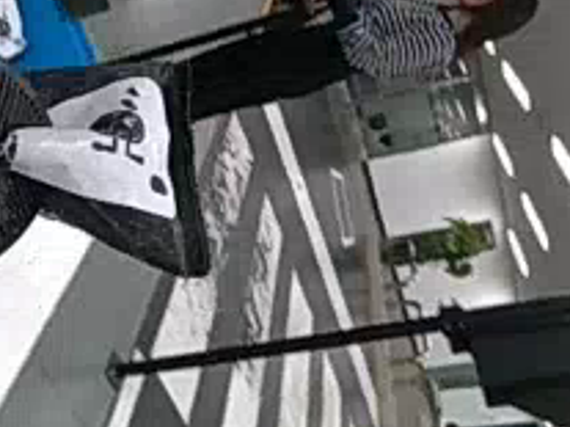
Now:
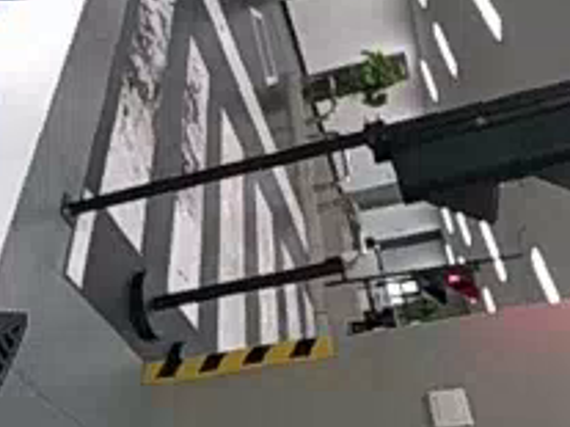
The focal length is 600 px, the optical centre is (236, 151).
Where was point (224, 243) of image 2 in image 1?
[284, 423]
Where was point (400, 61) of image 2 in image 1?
[486, 230]
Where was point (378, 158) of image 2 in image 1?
[456, 348]
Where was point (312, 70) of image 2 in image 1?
[392, 233]
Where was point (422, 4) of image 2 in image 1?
[509, 173]
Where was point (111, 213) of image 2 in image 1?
[161, 379]
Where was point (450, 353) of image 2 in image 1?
out of view
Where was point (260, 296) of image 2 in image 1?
out of view
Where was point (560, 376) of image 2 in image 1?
out of view
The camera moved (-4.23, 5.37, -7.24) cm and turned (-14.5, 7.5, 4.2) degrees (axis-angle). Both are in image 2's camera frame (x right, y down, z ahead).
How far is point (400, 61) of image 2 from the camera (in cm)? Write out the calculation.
Same point in image 1: (486, 230)
Lens distortion: small
With the camera's turn undone = (486, 230) rotated by (14.5, -7.5, -4.2) degrees = (398, 62)
Parallax in x = 398 − 400 = -2 px, too small to triangulate
Depth ≈ 700.8 cm
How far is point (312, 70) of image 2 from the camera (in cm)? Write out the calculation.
Same point in image 1: (392, 233)
Lens distortion: small
With the camera's turn undone = (392, 233) rotated by (14.5, -7.5, -4.2) degrees = (310, 72)
Parallax in x = 310 − 312 = -2 px, too small to triangulate
Depth ≈ 739.1 cm
